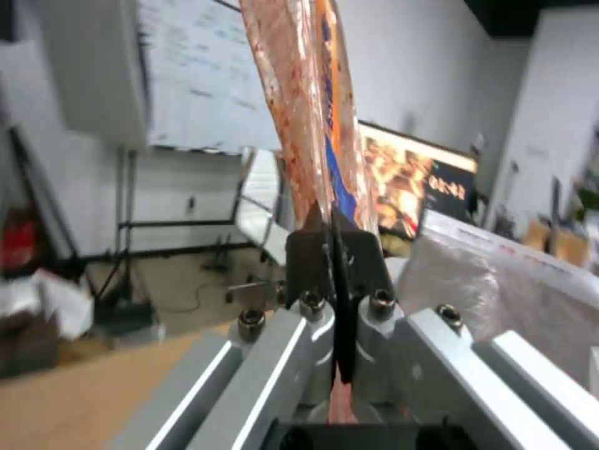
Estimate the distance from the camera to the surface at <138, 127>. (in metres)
1.4 m.
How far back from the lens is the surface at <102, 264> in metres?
2.6 m.
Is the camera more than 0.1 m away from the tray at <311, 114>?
Yes.
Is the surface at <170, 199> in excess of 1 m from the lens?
Yes.
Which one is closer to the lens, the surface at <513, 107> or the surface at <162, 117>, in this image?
The surface at <162, 117>.
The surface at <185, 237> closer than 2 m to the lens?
No.
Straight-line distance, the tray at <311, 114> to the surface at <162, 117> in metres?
2.7 m.
